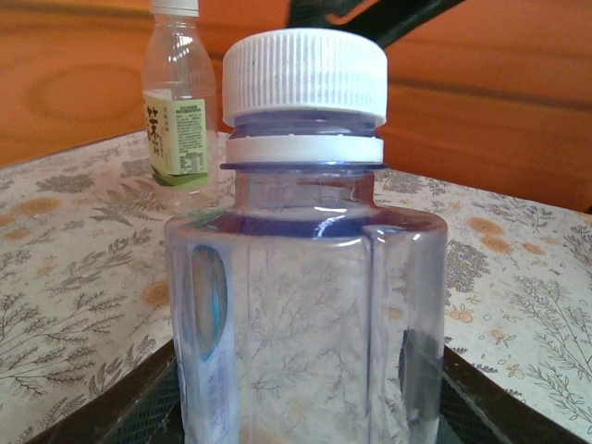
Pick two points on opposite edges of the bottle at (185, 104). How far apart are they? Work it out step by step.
Actual size ≈ 6.7 cm
Endpoints: (143, 107), (215, 102)
Size in the image = √((215 - 143)² + (107 - 102)²) = 72 px
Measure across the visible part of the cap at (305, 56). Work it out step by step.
Actual size ≈ 1.2 cm
Endpoints: (305, 28), (305, 108)
Size in the image = 108 - 28 = 80 px
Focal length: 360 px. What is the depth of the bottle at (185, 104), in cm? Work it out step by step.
Depth = focal length × actual size / size in the image = 360 × 6.7 / 72 = 33.5 cm
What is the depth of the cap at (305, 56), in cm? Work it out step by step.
Depth = focal length × actual size / size in the image = 360 × 1.2 / 80 = 5.4 cm
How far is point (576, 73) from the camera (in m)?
0.46
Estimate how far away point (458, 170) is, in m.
0.56
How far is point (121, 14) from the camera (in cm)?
57.9
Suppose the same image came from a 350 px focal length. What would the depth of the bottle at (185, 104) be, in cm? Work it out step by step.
Depth = focal length × actual size / size in the image = 350 × 6.7 / 72 = 32.6 cm
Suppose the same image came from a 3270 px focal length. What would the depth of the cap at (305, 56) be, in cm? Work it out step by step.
Depth = focal length × actual size / size in the image = 3270 × 1.2 / 80 = 49.0 cm
